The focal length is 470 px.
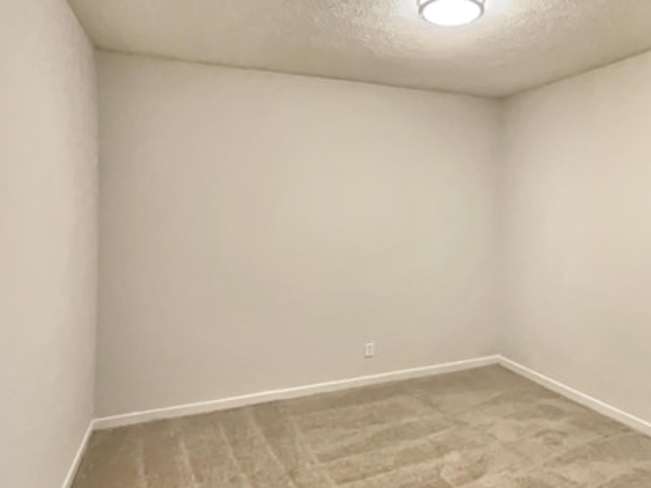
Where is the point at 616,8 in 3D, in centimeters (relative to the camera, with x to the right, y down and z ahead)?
(147, -118, 221)

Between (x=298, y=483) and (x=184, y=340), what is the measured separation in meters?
1.41

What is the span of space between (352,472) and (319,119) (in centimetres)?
248

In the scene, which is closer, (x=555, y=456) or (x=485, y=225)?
(x=555, y=456)

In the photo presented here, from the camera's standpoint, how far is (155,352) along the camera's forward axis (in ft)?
11.2

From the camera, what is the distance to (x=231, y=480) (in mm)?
2553

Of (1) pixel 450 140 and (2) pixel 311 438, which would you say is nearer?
(2) pixel 311 438

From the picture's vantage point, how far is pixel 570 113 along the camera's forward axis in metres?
3.39

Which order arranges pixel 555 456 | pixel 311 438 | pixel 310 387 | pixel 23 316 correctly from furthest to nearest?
pixel 310 387, pixel 311 438, pixel 555 456, pixel 23 316

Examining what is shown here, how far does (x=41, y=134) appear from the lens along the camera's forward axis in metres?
2.12

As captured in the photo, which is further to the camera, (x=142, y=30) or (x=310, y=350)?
(x=310, y=350)

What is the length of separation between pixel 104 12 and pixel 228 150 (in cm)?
109

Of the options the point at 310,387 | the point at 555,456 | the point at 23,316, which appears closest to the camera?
the point at 23,316

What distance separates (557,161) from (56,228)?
10.8 ft

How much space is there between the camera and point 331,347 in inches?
148

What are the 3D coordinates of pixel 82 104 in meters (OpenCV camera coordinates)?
(-1.30, -0.76, 2.87)

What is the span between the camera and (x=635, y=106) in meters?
2.83

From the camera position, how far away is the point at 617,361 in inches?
117

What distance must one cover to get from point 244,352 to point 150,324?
66 centimetres

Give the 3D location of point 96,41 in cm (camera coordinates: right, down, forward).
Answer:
(-134, -122, 315)

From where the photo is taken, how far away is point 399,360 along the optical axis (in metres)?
3.95

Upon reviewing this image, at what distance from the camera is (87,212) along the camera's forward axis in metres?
3.00

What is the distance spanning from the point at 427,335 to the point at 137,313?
2.24 m
